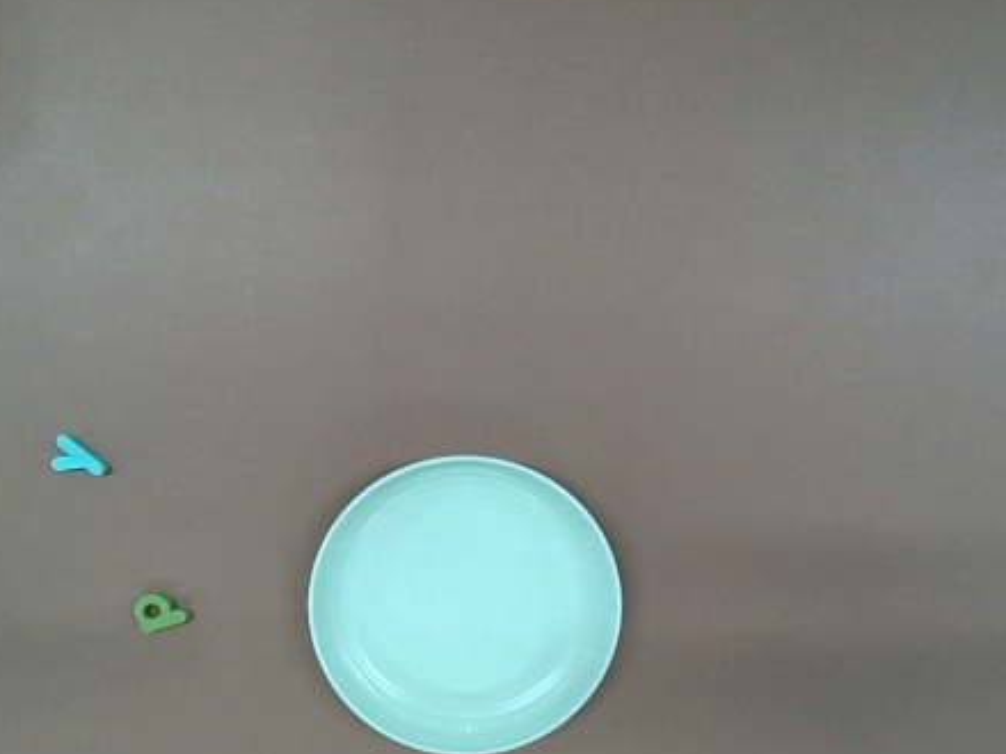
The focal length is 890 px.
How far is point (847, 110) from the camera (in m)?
0.537
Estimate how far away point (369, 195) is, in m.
0.542
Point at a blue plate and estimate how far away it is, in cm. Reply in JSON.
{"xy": [462, 592], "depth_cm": 58.0}
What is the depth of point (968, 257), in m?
0.552
